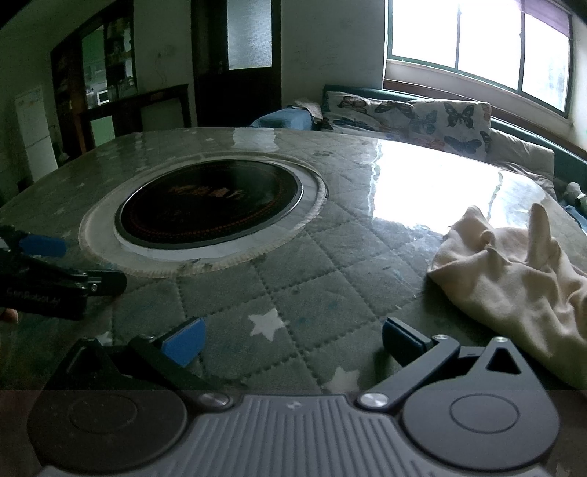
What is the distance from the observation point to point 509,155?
127.7 centimetres

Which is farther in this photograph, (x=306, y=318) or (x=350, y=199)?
(x=350, y=199)

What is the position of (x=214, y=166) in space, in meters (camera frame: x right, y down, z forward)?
(-0.125, -0.138, 0.399)

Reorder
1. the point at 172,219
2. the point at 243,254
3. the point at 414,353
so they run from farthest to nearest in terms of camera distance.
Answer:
the point at 172,219 → the point at 243,254 → the point at 414,353

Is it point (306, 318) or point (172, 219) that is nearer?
point (306, 318)

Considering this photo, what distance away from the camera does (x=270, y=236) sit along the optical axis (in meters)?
0.247

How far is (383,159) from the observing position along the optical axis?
430mm

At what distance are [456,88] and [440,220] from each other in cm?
242.0

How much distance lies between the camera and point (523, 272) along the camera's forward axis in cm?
15.6

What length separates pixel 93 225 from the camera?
0.887 feet

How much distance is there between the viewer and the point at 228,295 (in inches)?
7.50

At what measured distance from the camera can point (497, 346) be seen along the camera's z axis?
0.225 feet

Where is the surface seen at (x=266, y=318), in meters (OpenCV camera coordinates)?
(-0.019, 0.041, 0.174)

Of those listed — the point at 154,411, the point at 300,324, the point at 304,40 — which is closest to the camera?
the point at 154,411

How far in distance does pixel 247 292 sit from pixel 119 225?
19.8 centimetres

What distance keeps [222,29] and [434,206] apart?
2668 millimetres

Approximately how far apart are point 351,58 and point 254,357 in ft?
6.752

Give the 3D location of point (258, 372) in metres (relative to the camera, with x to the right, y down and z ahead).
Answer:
(-0.021, 0.066, 0.143)

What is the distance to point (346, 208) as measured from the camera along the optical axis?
0.953 feet

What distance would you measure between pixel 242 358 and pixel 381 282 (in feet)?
0.380

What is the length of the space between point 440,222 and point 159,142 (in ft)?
2.035

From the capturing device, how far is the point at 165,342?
0.093 meters

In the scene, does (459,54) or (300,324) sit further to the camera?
(459,54)
